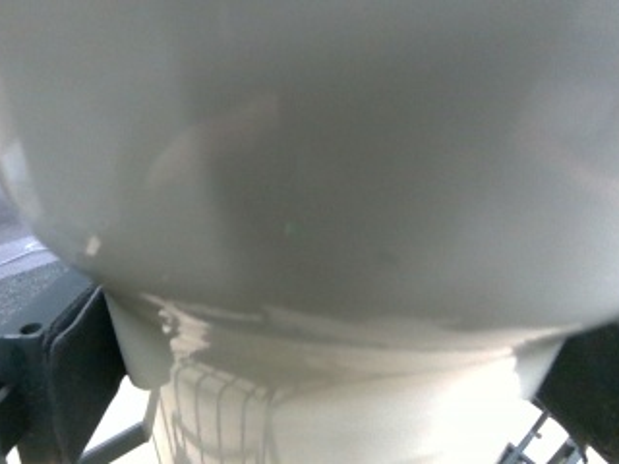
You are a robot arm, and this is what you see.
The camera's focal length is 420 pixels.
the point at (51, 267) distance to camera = 1.243 metres
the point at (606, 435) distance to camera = 0.073 metres
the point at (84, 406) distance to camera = 0.071 metres
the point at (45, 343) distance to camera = 0.061 metres
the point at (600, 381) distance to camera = 0.073 metres
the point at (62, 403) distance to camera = 0.064 metres
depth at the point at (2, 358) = 0.061 metres
